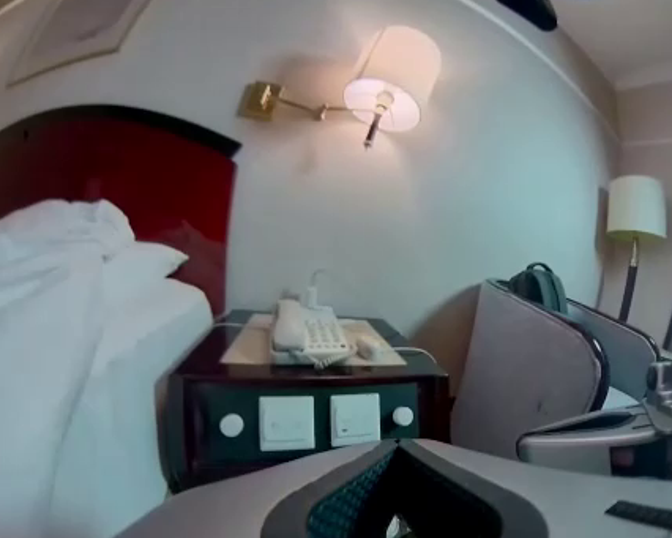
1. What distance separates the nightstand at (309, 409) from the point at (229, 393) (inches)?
Somewhere around 5.1 in.
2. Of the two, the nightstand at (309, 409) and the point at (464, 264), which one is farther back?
The point at (464, 264) sits farther back.
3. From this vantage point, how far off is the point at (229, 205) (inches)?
About 29.6 in.
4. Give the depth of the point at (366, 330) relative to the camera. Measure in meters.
It's about 0.668 m away.
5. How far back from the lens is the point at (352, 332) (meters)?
Looks like 0.637 m.
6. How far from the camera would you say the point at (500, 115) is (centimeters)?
I'd say 89.2 cm.
